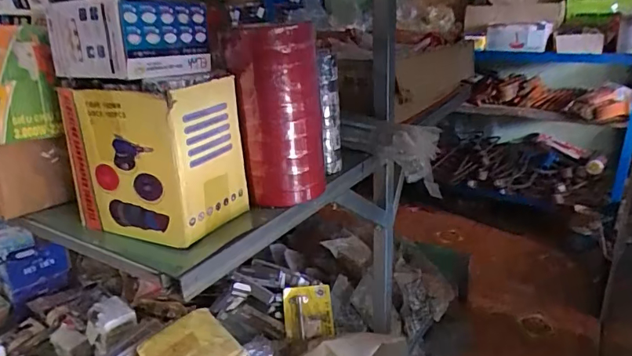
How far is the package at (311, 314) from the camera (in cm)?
105.2
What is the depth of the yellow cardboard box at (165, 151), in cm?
55.5
